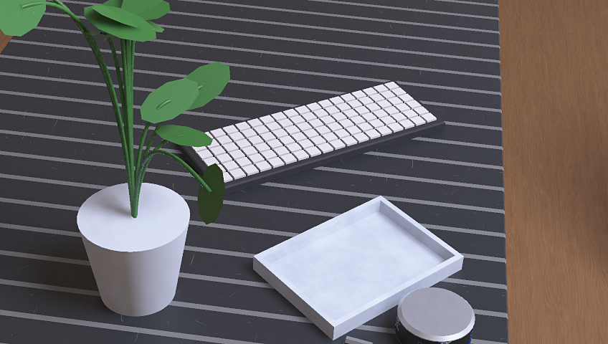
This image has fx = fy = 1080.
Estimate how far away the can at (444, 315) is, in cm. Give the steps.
True size ≈ 8.4 cm
Edge pixels: (396, 315), (474, 315)
Size in the image = 474 - 396 = 78 px
Depth = focal length · true size / size in the image = 1080 · 8.4 / 78 = 116.3 cm
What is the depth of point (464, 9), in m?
1.84
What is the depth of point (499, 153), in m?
1.49
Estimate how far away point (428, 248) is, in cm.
131.4
